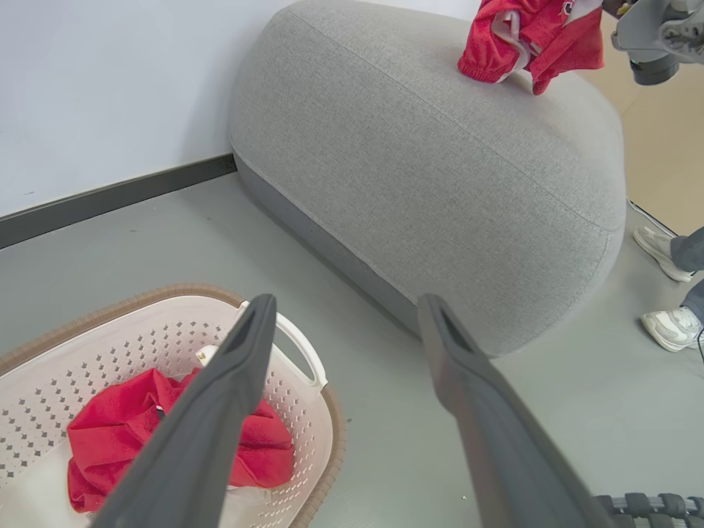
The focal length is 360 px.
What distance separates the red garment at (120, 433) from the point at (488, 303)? 410 mm
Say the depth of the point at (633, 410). 723 mm
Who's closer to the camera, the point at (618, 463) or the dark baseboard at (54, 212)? the dark baseboard at (54, 212)
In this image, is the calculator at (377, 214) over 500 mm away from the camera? No calculator in view, so I can't say.
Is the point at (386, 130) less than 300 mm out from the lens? no
